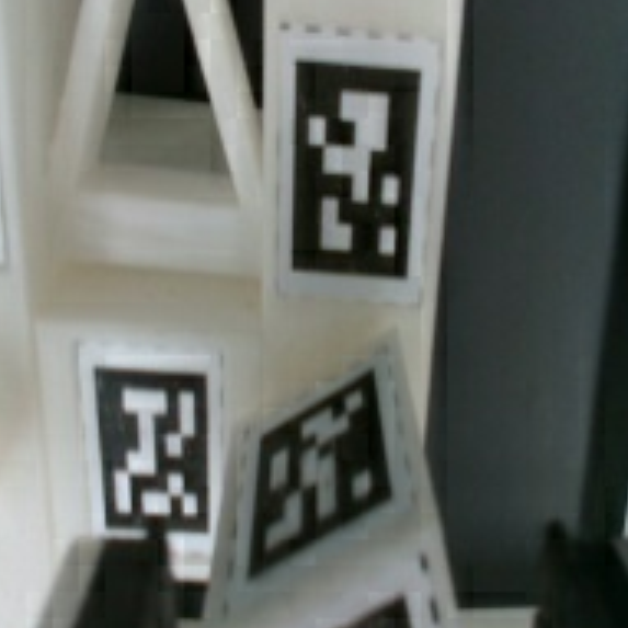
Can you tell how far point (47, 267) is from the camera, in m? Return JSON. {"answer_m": 0.126}
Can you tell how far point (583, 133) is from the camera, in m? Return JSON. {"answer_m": 0.184}
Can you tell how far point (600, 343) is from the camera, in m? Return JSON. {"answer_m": 0.203}
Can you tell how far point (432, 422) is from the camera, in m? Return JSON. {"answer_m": 0.213}
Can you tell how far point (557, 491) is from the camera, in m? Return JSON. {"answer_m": 0.220}
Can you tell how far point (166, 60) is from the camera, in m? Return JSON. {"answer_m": 0.178}
